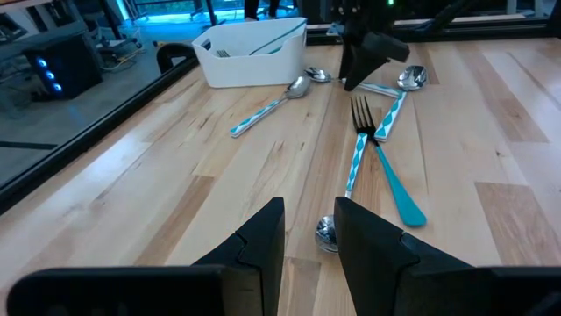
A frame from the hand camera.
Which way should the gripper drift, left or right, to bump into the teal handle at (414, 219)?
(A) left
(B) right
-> (B)
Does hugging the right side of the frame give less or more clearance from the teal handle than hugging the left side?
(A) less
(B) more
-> (A)
